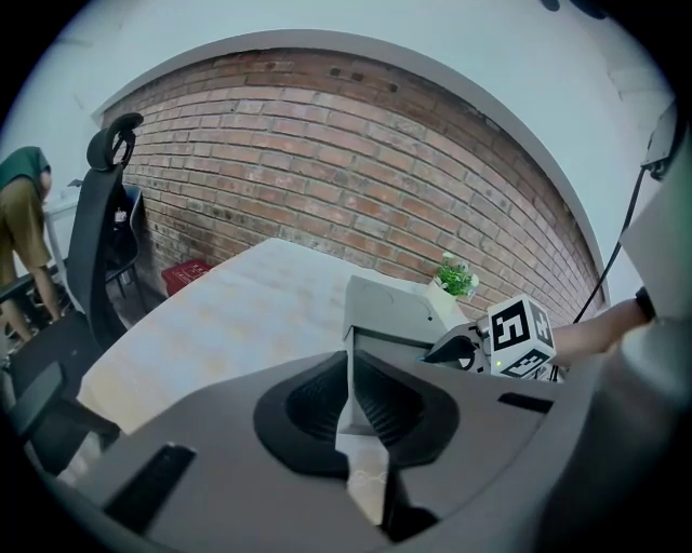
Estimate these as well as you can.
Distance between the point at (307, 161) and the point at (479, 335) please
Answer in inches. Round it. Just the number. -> 24
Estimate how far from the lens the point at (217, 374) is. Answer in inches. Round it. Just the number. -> 6
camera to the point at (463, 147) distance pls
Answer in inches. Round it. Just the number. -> 16
